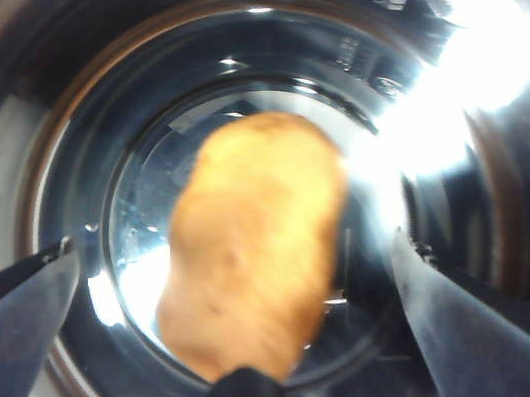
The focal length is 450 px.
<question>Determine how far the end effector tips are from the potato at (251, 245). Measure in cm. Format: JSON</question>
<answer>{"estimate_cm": 0.5}</answer>
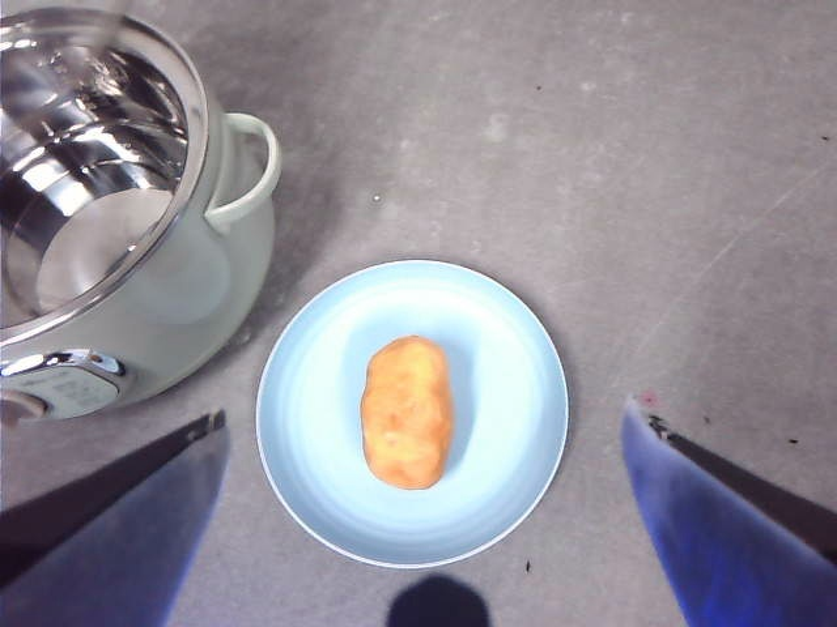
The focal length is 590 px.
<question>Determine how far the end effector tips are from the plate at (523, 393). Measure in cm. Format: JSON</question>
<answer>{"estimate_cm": 27.1}</answer>
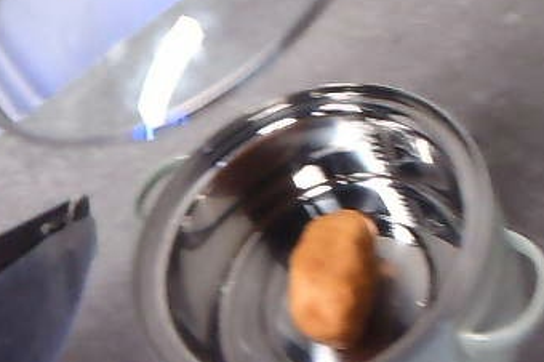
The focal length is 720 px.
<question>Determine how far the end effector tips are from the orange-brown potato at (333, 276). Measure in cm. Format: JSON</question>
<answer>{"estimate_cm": 34.0}</answer>
